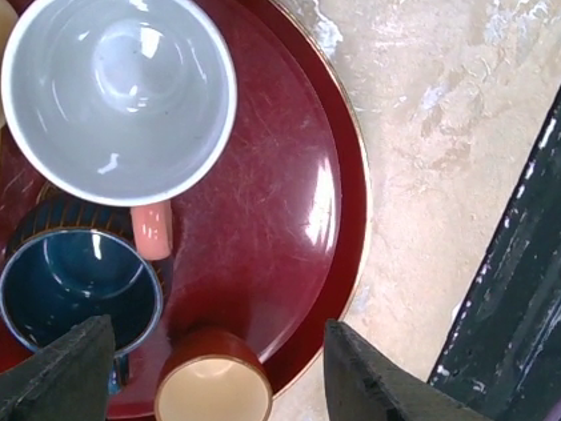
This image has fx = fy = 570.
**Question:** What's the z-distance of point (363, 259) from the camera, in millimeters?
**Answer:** Around 325 millimeters.

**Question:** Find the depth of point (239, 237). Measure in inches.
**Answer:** Maybe 13.2 inches.

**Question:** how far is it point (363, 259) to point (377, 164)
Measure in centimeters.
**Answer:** They're about 5.6 centimeters apart.

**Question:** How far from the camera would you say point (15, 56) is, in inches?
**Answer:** I'd say 7.5 inches.

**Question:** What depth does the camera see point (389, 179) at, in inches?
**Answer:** It's 13.5 inches away.

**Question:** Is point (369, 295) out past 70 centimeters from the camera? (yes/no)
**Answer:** No.

